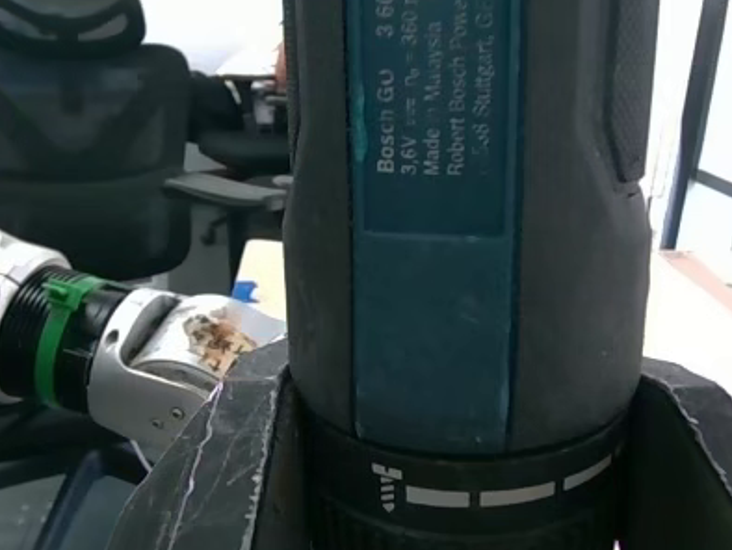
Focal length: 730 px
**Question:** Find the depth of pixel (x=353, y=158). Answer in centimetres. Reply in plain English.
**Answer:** Pixel (x=353, y=158) is at a depth of 6.5 centimetres.

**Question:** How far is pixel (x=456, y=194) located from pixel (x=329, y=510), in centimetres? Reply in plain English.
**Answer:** From pixel (x=456, y=194) to pixel (x=329, y=510) it is 3.7 centimetres.

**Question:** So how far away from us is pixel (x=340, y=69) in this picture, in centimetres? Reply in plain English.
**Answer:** The camera sees pixel (x=340, y=69) at a depth of 6.4 centimetres.

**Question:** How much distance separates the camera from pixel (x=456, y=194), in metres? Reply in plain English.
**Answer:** Seen from the camera, pixel (x=456, y=194) lies at a depth of 0.064 metres.

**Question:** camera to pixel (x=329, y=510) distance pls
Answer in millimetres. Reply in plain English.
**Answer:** The estimated depth of pixel (x=329, y=510) from the camera is 78 millimetres.

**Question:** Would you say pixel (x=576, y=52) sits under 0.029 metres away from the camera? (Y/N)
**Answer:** N

